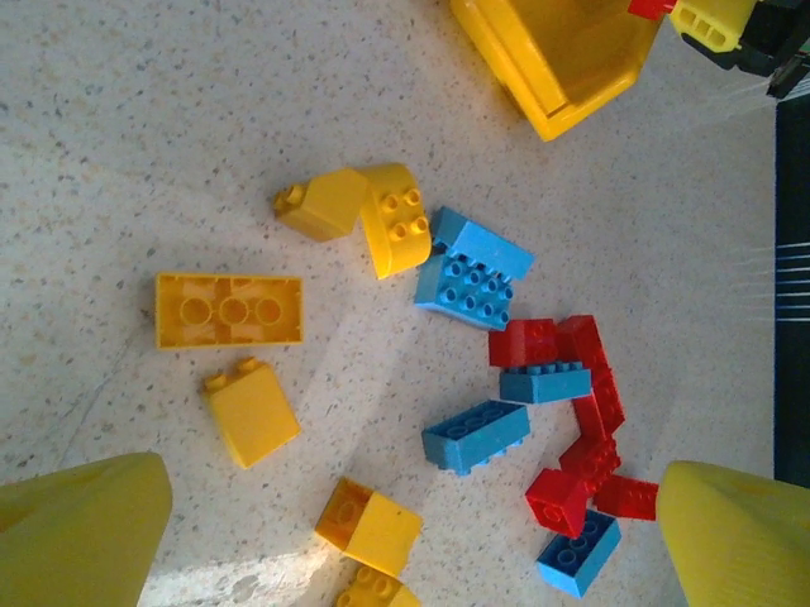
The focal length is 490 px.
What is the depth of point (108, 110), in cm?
20.7
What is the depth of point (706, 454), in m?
0.54
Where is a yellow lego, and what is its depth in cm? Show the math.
Position in the image: (255, 416)
Edge pixels: (233, 376), (271, 452)
Apparent span = sqrt((271 - 233)^2 + (452 - 376)^2) = 85 px
Actual span: about 4.0 cm
Depth = focal length * actual span / apparent span = 490 * 4.0 / 85 = 23.1 cm
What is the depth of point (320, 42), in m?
0.27
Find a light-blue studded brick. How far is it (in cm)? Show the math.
Position in the image: (465, 239)
Edge pixels: (471, 259), (488, 229)
Apparent span = sqrt((488 - 471)^2 + (259 - 229)^2) = 34 px
Actual span: about 2.0 cm
Depth = focal length * actual span / apparent span = 490 * 2.0 / 34 = 28.8 cm
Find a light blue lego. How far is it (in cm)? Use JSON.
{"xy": [460, 443], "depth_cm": 27.9}
